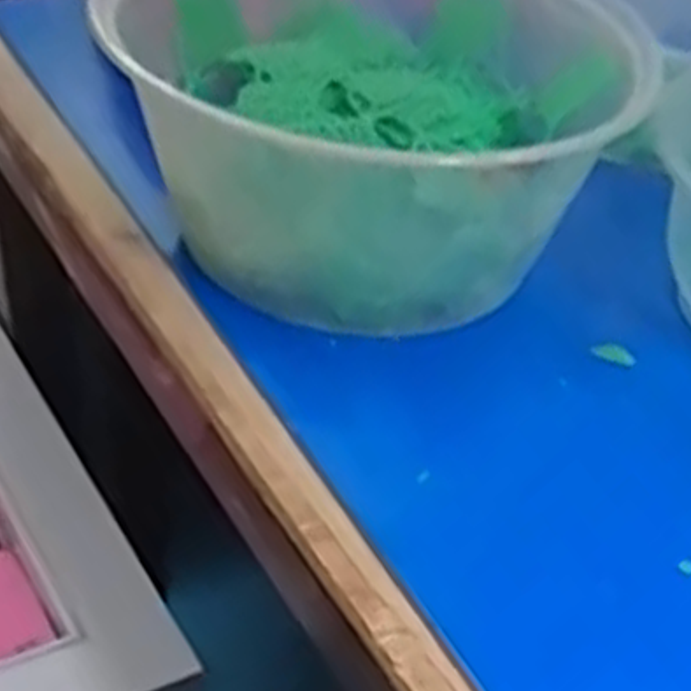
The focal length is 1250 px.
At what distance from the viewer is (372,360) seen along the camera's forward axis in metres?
0.38

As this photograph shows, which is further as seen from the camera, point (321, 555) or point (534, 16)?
point (534, 16)

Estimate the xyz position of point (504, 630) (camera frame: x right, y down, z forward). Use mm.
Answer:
(42, 76, 328)

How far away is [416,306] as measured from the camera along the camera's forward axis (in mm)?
377

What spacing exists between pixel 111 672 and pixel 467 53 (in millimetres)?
260

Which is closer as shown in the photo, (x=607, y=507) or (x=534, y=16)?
(x=607, y=507)

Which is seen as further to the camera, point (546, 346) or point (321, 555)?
point (546, 346)

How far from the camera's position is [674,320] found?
1.326ft

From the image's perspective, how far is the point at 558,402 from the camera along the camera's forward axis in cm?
36.9

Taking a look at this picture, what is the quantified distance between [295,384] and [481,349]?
5.9cm

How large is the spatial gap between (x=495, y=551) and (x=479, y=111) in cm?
15.2

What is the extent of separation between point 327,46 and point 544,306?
115mm

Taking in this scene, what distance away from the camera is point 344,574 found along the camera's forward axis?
0.31m

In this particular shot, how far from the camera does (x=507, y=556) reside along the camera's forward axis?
34.0 centimetres

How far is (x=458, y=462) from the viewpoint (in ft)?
1.19

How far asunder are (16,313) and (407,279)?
0.969 feet

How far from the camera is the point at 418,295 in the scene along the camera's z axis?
1.227ft

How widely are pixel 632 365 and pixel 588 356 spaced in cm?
1.5

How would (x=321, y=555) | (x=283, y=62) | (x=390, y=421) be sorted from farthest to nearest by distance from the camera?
1. (x=283, y=62)
2. (x=390, y=421)
3. (x=321, y=555)

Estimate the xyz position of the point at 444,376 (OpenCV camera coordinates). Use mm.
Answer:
(30, 9, 380)

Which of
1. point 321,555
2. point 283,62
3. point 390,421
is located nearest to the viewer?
point 321,555

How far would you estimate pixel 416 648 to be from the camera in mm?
298

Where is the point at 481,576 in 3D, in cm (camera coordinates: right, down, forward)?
(3.7, 6.3, 33.9)
